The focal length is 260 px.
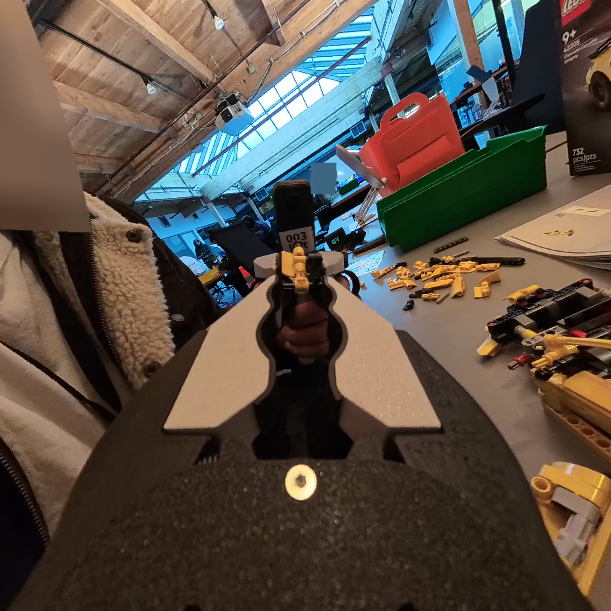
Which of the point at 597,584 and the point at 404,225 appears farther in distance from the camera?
the point at 404,225

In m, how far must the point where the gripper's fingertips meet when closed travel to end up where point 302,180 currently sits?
0.174

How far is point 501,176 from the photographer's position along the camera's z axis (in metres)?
0.460

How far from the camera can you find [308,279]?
154 millimetres

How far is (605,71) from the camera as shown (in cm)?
34.6

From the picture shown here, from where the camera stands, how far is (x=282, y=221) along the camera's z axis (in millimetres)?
292

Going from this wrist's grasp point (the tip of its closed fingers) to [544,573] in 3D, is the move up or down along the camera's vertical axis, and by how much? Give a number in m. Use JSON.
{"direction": "down", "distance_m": 0.059}

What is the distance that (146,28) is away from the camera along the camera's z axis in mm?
2736

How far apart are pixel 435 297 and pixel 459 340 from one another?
0.092 meters

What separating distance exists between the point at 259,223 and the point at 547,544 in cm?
459.4

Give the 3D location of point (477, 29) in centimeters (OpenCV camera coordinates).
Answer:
(304.6, -489.8, 454.8)

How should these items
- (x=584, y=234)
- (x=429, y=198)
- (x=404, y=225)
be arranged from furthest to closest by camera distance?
(x=404, y=225) > (x=429, y=198) > (x=584, y=234)

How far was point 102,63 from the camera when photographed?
122.28 inches

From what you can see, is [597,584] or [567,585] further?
[597,584]

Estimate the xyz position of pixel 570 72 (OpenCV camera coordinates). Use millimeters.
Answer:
(394, -346, 381)

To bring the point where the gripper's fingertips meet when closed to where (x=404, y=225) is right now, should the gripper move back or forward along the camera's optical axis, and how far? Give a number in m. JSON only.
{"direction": "forward", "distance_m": 0.371}

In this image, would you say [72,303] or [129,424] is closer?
[129,424]

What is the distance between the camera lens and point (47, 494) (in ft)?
0.588

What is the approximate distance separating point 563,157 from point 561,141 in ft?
0.525

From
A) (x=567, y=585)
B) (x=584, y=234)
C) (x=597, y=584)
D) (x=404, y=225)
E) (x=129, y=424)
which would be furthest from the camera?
(x=404, y=225)

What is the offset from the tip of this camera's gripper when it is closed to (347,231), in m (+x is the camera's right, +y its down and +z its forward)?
(0.194, -0.320, 1.015)

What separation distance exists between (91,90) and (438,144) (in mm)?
4651

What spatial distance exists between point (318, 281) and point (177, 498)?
0.121 m

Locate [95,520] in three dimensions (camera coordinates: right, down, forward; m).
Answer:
(-0.039, 0.040, 0.048)

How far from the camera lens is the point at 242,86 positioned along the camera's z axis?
4.336 m

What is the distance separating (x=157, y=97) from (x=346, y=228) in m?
4.740

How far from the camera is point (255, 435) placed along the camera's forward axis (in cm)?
7.5
